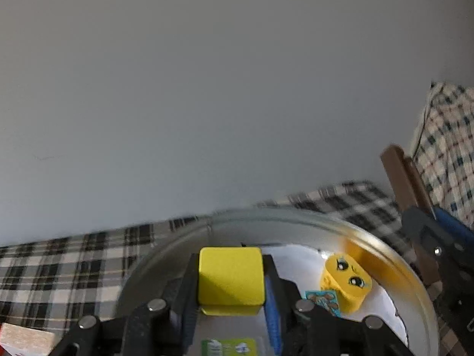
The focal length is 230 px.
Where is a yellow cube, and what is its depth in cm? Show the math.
Pixel: (230, 280)
Edges: (198, 281), (264, 281)
Size in pixels = 264 - 198 = 66 px
Actual size ≈ 2.9 cm
Distance from the camera = focal length × actual size / size in pixels = 230 × 2.9 / 66 = 10.1 cm
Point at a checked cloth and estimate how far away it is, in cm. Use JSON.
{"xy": [48, 266], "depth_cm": 24.3}
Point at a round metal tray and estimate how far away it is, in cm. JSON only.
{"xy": [382, 243], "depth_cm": 20.1}
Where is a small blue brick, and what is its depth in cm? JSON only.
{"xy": [327, 299], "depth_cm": 18.5}
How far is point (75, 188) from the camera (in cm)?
27.8
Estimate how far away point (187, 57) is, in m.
0.248
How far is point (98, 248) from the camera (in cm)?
28.7
